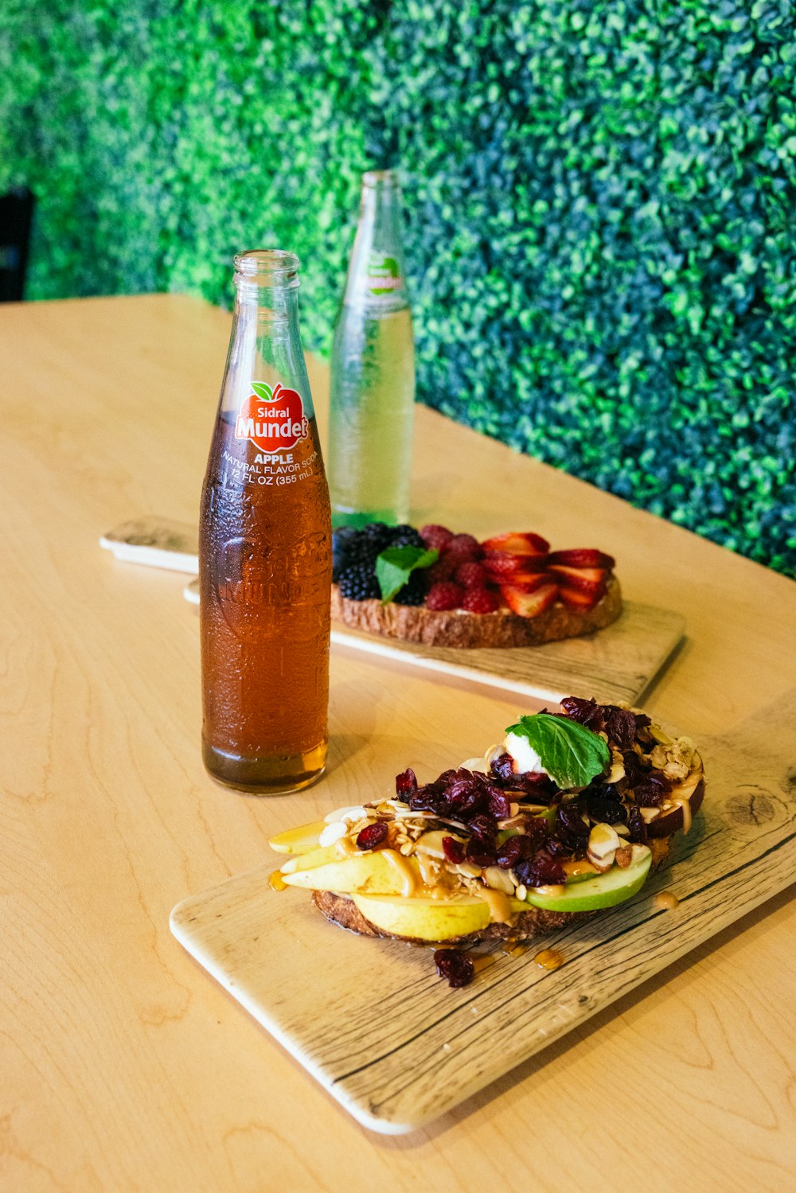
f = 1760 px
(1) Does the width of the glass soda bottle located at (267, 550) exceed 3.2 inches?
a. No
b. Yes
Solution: a.
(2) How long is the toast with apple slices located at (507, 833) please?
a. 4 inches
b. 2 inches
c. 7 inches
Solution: c.
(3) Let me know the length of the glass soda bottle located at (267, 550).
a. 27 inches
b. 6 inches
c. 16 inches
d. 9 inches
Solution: d.
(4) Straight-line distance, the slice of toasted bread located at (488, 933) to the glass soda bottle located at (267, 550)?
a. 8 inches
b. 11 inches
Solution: a.
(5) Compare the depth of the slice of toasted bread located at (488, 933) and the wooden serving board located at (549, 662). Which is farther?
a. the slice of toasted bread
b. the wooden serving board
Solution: b.
